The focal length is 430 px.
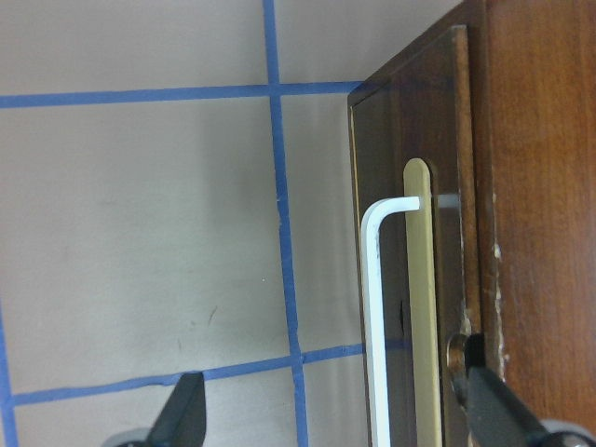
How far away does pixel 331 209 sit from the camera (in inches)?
15.36

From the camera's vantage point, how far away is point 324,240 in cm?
39.1

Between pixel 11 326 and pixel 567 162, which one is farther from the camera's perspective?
pixel 11 326

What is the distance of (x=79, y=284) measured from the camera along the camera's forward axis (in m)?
0.357

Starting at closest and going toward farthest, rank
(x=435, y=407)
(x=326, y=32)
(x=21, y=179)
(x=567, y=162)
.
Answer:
(x=567, y=162) < (x=435, y=407) < (x=21, y=179) < (x=326, y=32)

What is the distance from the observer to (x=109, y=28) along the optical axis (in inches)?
13.70

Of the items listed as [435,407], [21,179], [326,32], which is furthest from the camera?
[326,32]

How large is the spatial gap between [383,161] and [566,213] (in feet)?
0.434

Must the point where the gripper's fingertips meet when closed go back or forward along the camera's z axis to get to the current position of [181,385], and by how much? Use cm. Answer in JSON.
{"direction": "back", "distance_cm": 2.4}

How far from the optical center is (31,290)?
350 millimetres

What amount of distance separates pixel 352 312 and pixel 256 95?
0.213 m

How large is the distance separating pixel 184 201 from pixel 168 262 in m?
0.054

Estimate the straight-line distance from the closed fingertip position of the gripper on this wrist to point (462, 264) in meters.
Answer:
0.084

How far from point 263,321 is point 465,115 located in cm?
25.8

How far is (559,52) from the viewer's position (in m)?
0.186

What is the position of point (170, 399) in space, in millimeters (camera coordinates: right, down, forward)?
(-38, 51, 127)

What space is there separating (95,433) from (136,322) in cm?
10.1

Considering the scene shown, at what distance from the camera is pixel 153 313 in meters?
0.369

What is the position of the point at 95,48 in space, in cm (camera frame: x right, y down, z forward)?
(-16.5, -14.2, 34.7)

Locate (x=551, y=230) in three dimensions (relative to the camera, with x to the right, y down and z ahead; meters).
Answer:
(0.111, 0.002, 0.191)

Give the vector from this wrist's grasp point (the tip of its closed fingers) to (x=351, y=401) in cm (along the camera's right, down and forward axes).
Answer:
(3.6, 10.8, 24.5)

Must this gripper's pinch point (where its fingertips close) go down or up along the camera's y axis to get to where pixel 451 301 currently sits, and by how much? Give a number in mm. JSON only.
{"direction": "up", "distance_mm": 20}

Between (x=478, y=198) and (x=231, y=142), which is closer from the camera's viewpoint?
(x=478, y=198)

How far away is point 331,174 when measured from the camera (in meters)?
0.388

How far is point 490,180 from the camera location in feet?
0.610

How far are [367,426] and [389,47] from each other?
13.83 inches

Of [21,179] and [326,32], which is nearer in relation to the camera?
[21,179]
